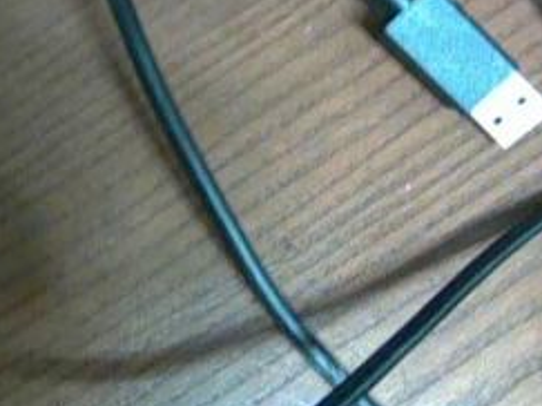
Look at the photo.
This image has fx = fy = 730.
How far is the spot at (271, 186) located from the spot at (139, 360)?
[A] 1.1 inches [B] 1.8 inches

[B]

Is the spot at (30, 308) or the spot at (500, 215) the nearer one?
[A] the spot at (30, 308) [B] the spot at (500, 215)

[A]

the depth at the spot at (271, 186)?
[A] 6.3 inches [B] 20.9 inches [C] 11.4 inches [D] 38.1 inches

[A]

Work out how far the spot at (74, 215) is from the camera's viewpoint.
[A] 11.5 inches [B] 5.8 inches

[B]

